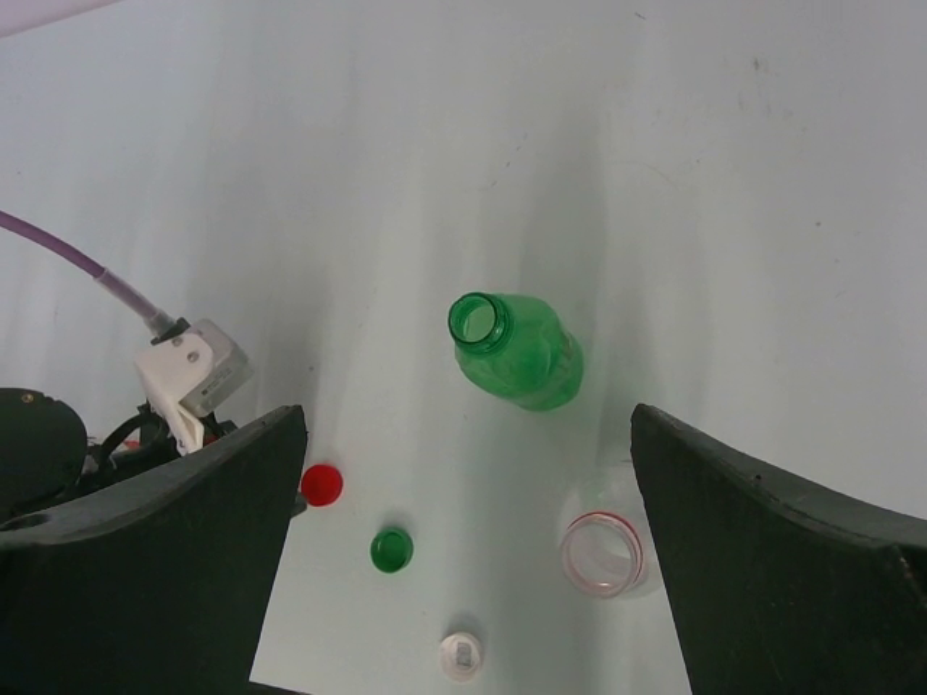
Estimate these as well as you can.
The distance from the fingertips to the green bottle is 0.135 m.
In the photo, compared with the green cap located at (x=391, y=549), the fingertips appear higher.
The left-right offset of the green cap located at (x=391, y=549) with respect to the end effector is 0.057 m left.
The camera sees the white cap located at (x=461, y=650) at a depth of 0.391 m.
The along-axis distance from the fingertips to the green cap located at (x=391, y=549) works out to 0.069 m.
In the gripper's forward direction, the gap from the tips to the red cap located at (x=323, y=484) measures 0.120 m.
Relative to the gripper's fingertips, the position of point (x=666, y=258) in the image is higher.
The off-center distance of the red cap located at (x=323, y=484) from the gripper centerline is 0.115 m left.
